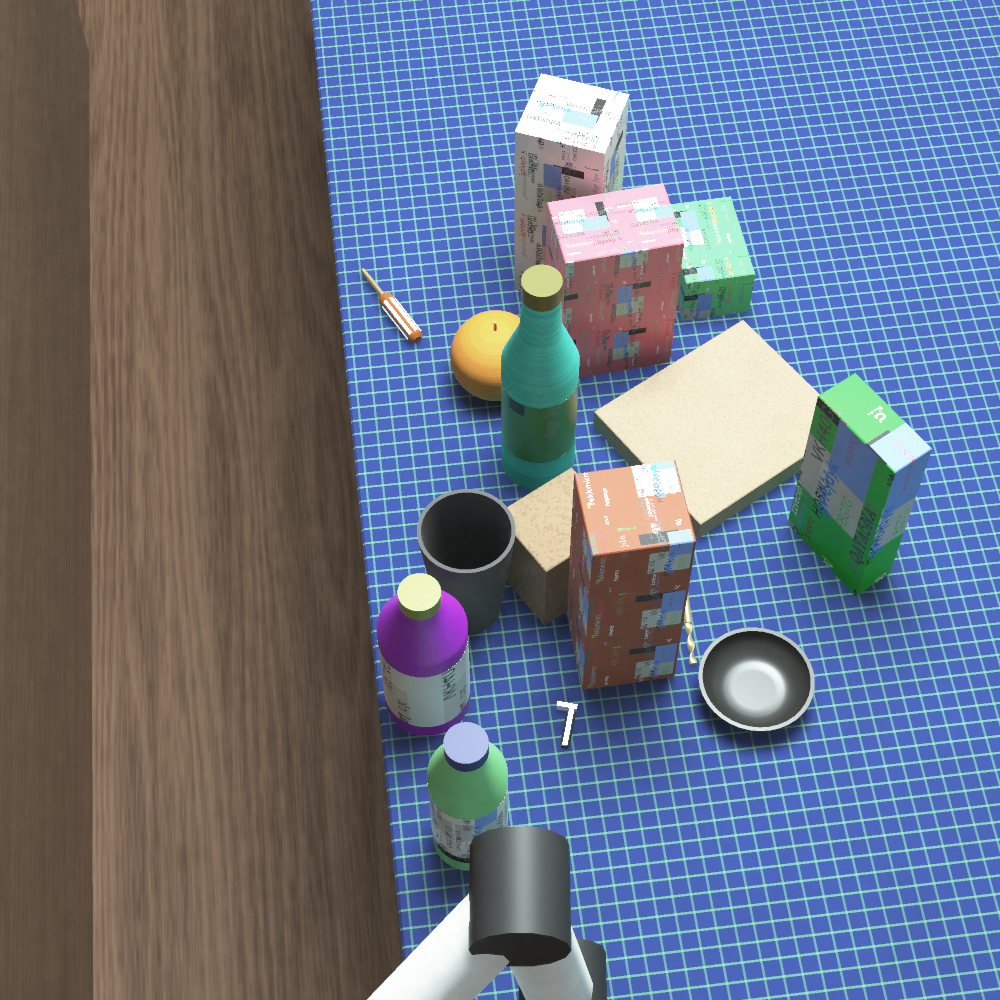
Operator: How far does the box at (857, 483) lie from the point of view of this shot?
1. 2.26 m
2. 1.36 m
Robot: 2
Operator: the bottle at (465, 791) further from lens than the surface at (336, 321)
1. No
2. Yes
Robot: 1
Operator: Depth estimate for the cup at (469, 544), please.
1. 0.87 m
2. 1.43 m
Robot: 2
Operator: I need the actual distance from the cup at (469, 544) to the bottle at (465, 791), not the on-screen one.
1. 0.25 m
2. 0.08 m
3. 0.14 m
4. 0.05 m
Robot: 1
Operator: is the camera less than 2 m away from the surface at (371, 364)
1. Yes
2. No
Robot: 1
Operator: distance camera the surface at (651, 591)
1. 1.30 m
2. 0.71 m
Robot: 1
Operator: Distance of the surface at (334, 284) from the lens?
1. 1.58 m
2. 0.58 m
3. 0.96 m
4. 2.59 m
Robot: 4
